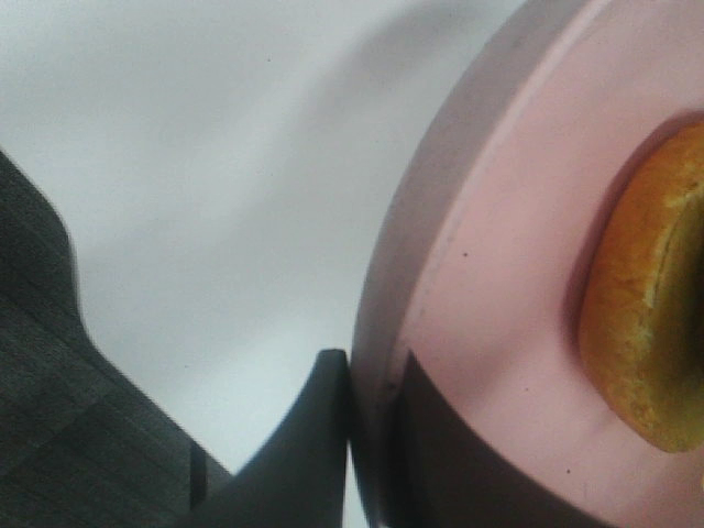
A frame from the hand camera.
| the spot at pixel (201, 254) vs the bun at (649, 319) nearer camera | bun at (649, 319) |
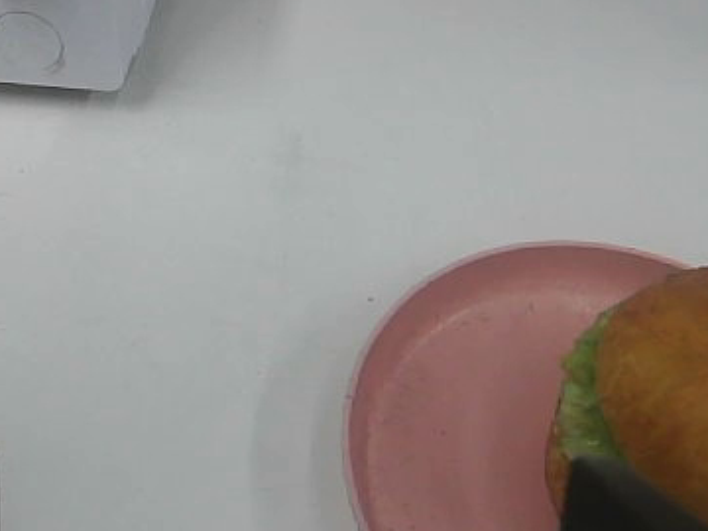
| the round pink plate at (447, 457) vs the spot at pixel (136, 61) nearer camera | round pink plate at (447, 457) |
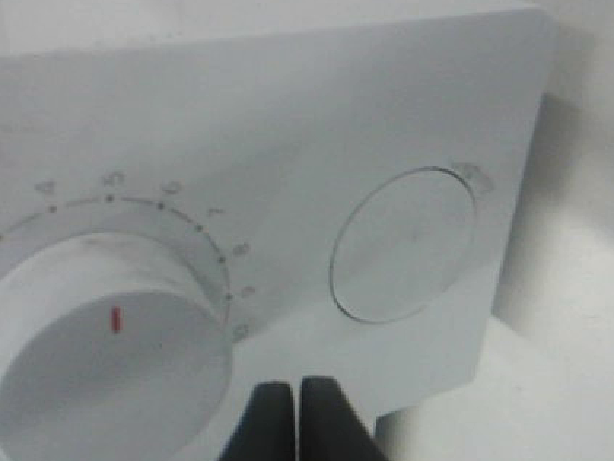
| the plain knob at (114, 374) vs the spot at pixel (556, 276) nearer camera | plain knob at (114, 374) |
